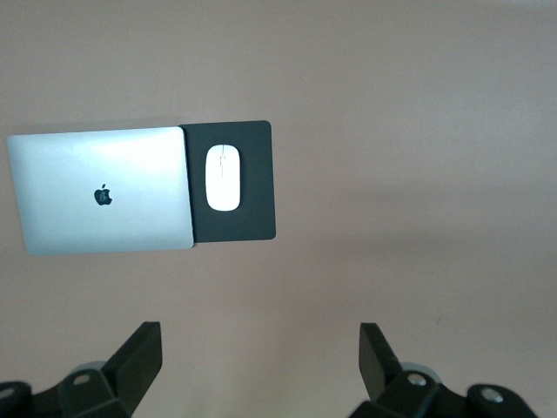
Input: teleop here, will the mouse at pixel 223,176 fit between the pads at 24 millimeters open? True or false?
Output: False
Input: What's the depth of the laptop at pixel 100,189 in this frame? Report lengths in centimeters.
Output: 58.1 centimeters
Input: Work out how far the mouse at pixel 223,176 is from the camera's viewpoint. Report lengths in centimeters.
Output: 57.7 centimeters
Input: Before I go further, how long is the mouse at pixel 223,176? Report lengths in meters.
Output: 0.113 meters
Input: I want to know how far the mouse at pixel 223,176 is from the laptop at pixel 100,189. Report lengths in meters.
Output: 0.215 meters
